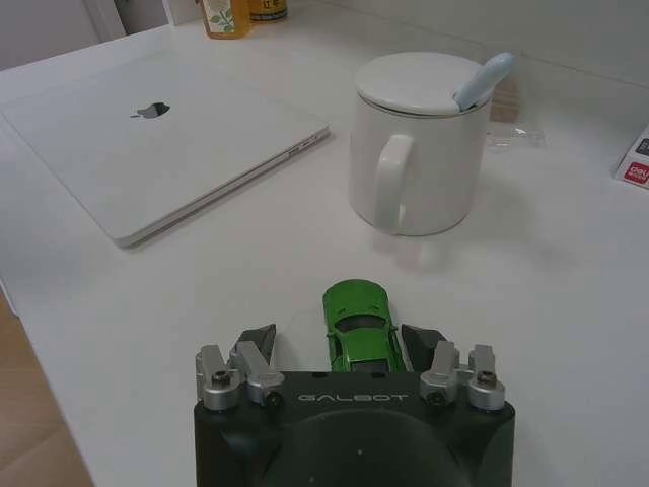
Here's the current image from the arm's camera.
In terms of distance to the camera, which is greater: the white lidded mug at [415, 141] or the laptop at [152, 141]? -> laptop
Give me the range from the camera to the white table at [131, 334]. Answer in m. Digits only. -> 0.232
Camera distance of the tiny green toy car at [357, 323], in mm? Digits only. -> 210
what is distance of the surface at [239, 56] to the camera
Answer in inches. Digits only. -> 20.7
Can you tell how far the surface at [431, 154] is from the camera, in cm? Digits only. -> 22.9
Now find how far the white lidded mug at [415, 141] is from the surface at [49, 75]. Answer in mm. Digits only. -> 518
